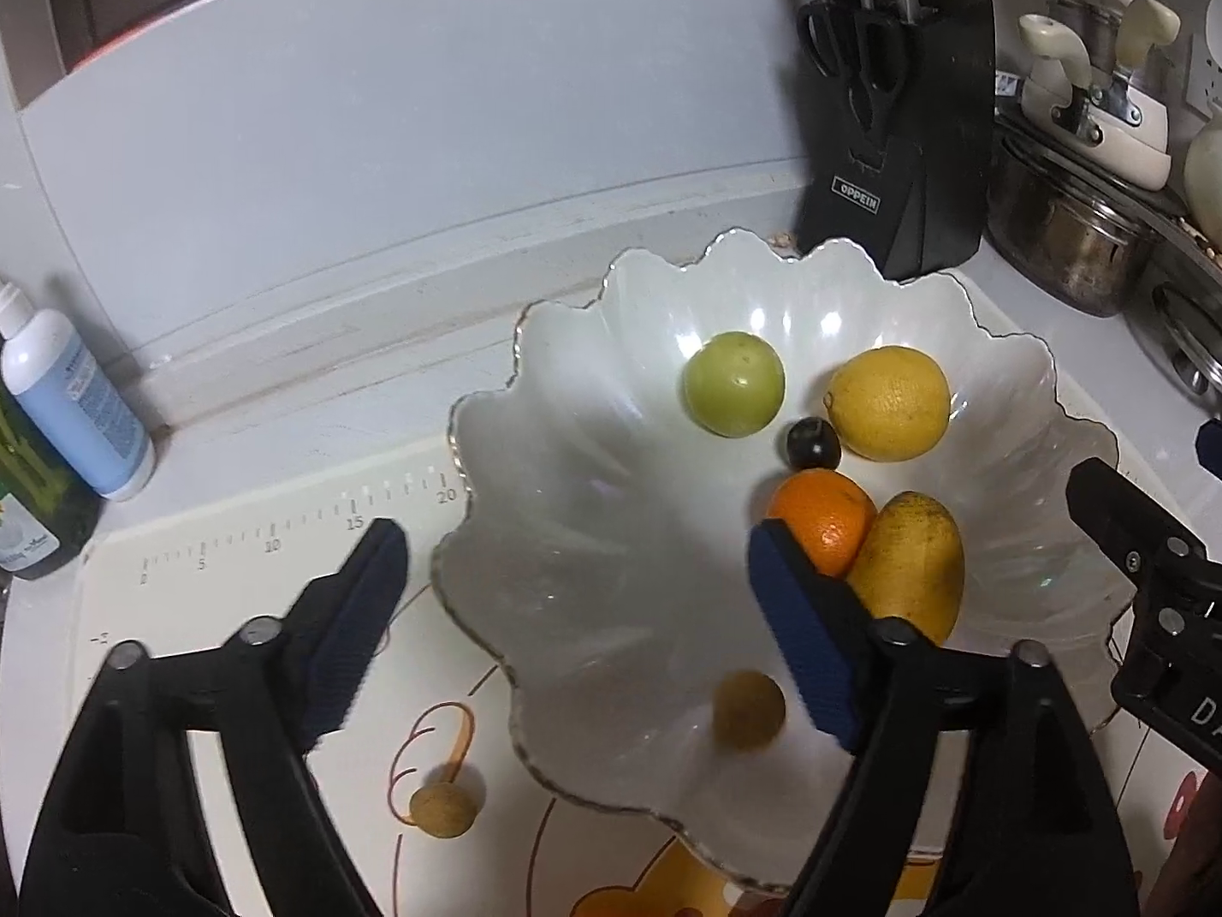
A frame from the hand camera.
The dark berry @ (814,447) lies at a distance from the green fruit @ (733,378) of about 4.7 cm.
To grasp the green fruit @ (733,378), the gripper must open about 4.7 cm.
